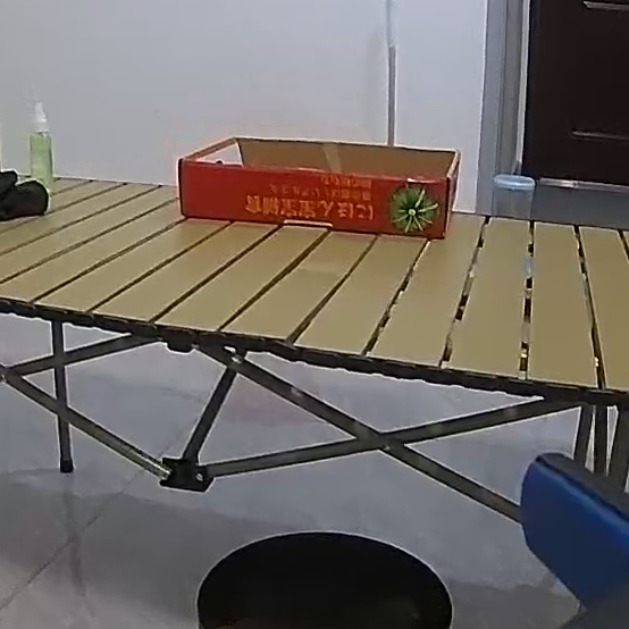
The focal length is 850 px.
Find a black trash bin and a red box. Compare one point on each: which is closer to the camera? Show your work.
Black trash bin: at (326, 618), depth ~ 80.0 cm
Red box: at (318, 200), depth ~ 101.4 cm
Comparison: 80.0 < 101.4
Closer to the camera: black trash bin
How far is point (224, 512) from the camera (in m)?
1.319
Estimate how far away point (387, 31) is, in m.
2.200
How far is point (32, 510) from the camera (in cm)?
129.9
